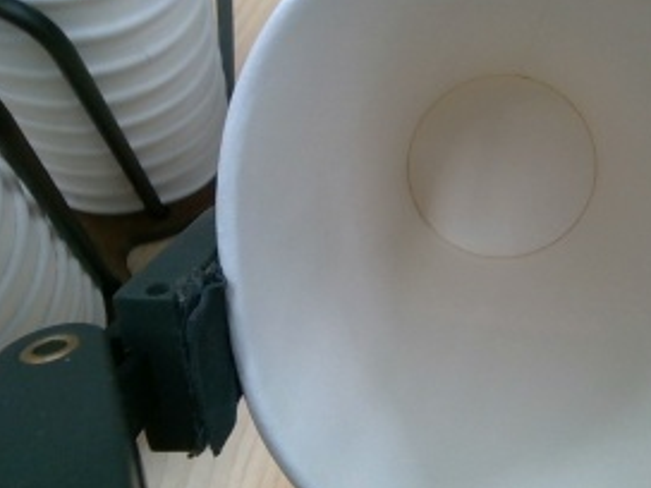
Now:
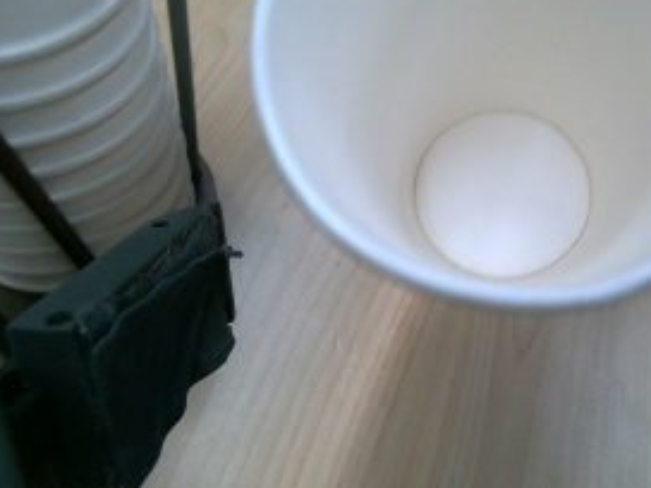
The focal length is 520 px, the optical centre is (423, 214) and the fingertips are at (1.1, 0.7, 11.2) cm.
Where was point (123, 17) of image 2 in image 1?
out of view
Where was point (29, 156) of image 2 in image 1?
[103, 84]
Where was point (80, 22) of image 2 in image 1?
out of view
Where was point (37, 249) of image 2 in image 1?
[102, 172]
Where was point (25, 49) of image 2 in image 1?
out of view
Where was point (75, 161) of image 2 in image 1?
[140, 90]
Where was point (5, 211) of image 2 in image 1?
[80, 136]
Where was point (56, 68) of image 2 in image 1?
[129, 3]
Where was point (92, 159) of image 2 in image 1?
[153, 88]
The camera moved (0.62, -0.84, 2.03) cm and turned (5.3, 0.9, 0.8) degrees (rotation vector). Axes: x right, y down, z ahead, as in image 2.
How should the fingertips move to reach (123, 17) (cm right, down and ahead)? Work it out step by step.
Match in image 1: out of view, so can't triangulate
Estimated depth ≈ 14.5 cm
Right of the camera = (x - centre x) * depth / focal length = (123 - 423) * 14.5 / 520 = -8.4 cm
Down from the camera = (y - centre y) * depth / focal length = (17 - 214) * 14.5 / 520 = -5.5 cm
From the fingertips = (right, down, depth) - fingertips = (-8.4, -5.5, 14.5) - (1.1, 0.7, 11.2) = (-9.5, -6.2, 3.3) cm
Between the fingers? no
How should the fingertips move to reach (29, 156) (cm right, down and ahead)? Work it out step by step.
Match in image 1: (103, 84)
Lens distortion: small
Corrected for the turn = (103, 84) rotated by (-5.3, -0.9, -0.8) degrees = (96, 138)
Disparity in x = 96 - 29 = 67 px
Pixels from centre = 96 - 423 = -327 px
Depth = (focal length * move right - pixels from centre * move ahead) / disparity = (520 * 0.62 - (-327) * 2.03) / 67 = (322.4 - (-663.81)) / 67 = 986.21 / 67 = 14.7 cm
Right of the camera ≈ -11.3 cm
Down from the camera ≈ -1.6 cm
From the fingertips = (right, down, depth) - fingertips = (-11.3, -1.6, 14.7) - (1.1, 0.7, 11.2) = (-12.4, -2.3, 3.5) cm
Between the fingers? no
